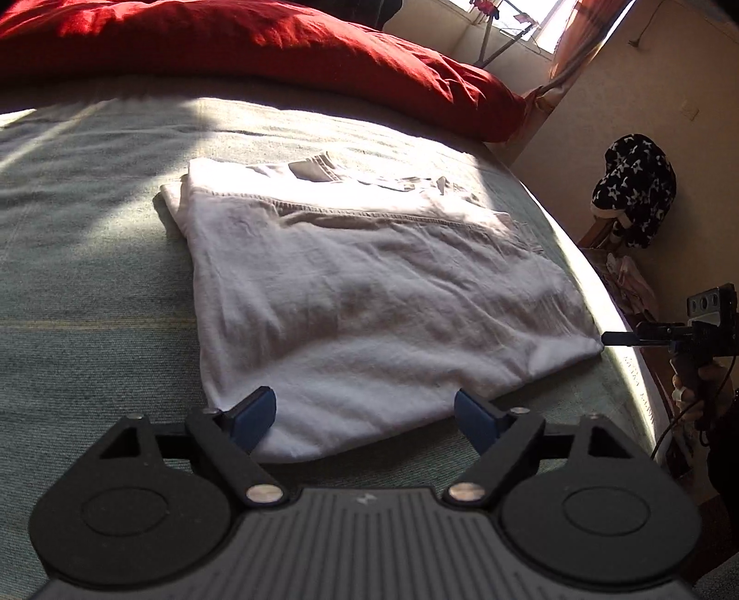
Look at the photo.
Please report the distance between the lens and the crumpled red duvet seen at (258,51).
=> It's about 40.2 centimetres away.
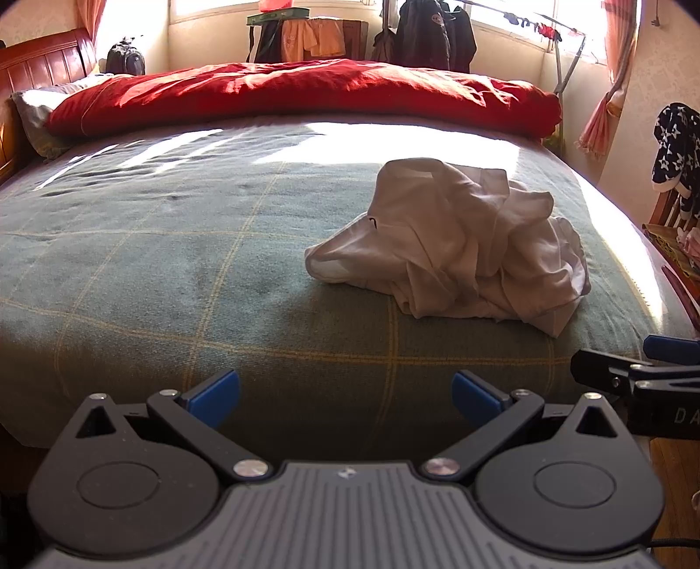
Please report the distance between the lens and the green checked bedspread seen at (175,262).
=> It's about 30.4 centimetres away.
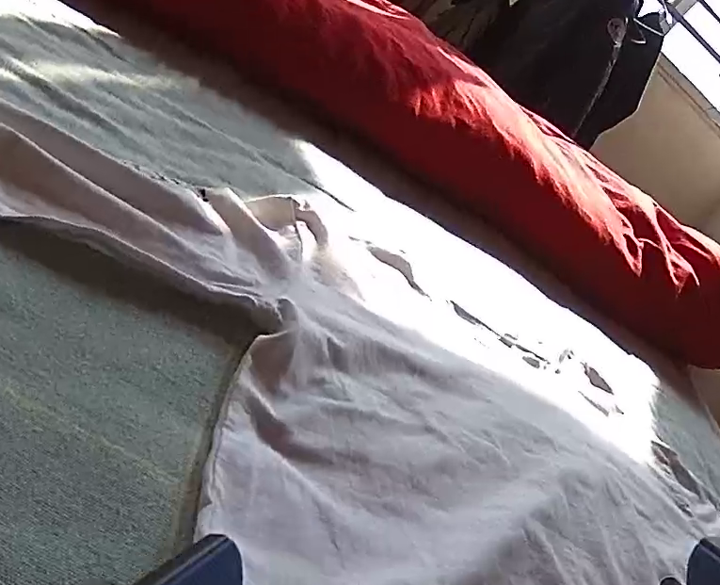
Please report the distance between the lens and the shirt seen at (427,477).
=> It's about 30.0 centimetres away.
